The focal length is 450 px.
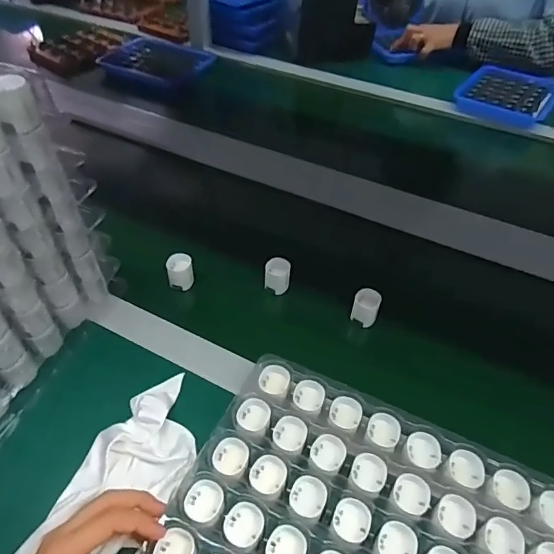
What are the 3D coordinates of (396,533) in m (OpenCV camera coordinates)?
(0.092, 0.197, 0.346)

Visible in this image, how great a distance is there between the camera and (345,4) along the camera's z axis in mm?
961

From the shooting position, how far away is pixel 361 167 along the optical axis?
1023 millimetres

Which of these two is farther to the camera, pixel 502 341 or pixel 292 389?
pixel 502 341

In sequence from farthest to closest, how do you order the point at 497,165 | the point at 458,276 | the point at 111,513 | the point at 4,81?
the point at 497,165 > the point at 458,276 > the point at 4,81 > the point at 111,513

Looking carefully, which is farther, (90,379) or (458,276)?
(458,276)

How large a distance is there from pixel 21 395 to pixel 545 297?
1.935 feet

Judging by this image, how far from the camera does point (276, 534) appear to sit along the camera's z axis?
1.129ft

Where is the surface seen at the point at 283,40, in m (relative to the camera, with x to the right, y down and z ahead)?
(0.015, -0.563, 1.069)

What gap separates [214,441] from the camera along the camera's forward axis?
14.97 inches

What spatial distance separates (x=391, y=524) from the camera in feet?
1.15

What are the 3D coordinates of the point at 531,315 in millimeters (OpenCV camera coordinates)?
(314, 47, 554)

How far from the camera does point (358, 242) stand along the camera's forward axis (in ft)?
1.76

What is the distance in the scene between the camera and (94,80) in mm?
964

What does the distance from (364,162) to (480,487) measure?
0.78 metres

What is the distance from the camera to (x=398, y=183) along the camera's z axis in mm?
1000

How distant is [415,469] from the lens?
381mm

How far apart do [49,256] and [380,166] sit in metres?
0.77

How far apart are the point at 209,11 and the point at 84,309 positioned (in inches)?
31.89

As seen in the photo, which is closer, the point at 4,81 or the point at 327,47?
the point at 4,81

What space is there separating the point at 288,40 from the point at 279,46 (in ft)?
0.16

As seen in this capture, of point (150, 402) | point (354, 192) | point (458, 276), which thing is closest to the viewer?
point (150, 402)

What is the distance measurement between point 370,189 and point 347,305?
25.0cm
